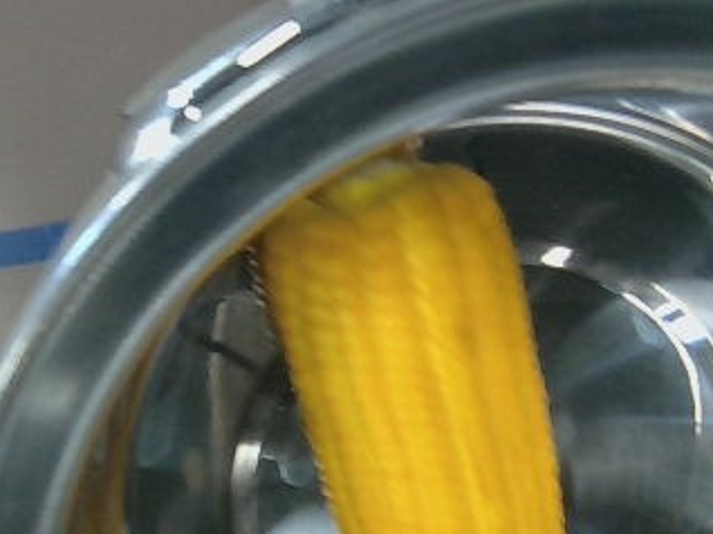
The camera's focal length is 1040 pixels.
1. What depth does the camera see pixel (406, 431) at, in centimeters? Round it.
Roughly 21cm
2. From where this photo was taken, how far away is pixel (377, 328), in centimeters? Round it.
Roughly 21cm
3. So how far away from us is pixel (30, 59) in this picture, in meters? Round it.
Roughly 0.27m
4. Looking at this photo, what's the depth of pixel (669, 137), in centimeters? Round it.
Roughly 25cm
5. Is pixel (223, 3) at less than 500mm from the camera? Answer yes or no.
Yes
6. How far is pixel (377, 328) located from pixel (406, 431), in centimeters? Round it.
Roughly 2cm
